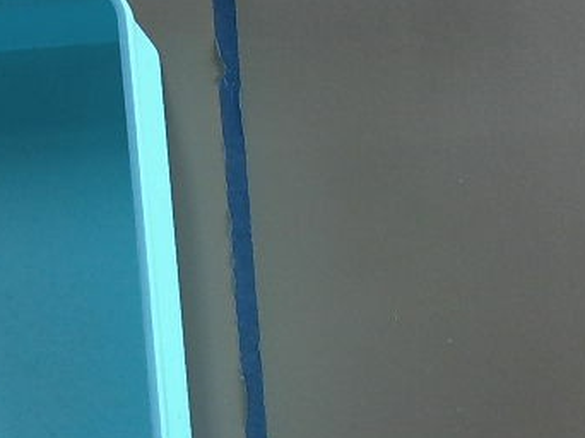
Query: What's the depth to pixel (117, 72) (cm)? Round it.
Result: 35 cm
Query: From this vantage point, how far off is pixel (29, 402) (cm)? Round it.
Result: 37 cm
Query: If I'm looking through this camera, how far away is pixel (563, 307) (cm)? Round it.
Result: 37 cm
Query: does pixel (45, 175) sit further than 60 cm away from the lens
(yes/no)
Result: No
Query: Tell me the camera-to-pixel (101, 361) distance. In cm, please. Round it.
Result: 37 cm
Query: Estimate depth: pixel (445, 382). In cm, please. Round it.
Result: 37 cm
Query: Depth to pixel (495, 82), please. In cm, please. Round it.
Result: 35 cm
